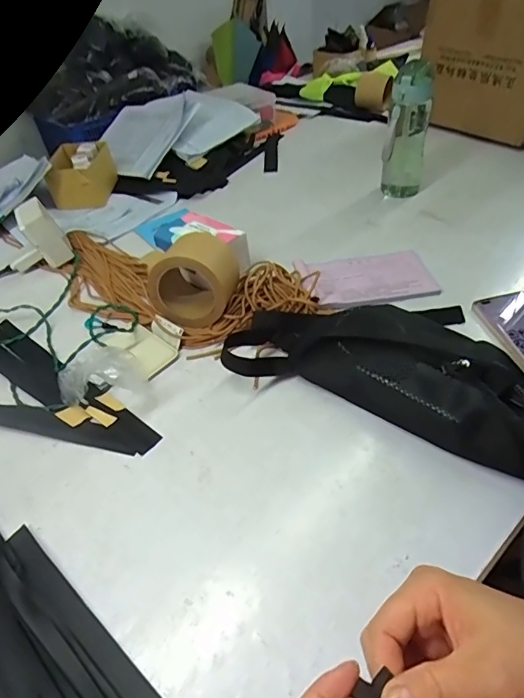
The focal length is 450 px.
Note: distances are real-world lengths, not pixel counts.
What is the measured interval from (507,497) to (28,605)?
1.425 feet

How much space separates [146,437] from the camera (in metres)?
0.497

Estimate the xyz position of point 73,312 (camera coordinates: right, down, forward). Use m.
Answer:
(-0.283, -0.055, 0.673)

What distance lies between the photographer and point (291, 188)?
952mm

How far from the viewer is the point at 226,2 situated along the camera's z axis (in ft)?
7.425

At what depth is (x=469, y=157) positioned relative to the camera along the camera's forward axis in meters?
1.047

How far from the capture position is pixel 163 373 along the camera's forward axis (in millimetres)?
561

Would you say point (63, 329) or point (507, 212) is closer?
point (63, 329)

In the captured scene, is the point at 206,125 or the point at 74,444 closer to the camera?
the point at 74,444

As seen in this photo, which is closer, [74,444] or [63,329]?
[74,444]

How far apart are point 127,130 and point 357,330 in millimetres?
890

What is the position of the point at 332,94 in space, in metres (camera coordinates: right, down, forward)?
(0.197, -0.709, 1.250)

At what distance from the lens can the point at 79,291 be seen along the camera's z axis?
2.308ft

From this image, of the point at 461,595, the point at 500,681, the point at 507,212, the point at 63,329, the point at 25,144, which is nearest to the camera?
the point at 500,681

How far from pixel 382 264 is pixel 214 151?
50.3 cm

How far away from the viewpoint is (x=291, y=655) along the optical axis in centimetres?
34.4

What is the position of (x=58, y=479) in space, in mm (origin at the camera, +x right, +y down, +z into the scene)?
(-212, 136, 468)

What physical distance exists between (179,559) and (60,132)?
2.045 m

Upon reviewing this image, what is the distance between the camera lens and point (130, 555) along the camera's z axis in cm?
40.7

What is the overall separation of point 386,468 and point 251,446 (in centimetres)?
14.0

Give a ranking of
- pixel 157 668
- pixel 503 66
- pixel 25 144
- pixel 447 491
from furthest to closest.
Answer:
pixel 25 144 → pixel 503 66 → pixel 447 491 → pixel 157 668

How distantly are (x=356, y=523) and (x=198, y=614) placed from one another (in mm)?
158

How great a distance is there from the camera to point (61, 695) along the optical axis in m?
0.330
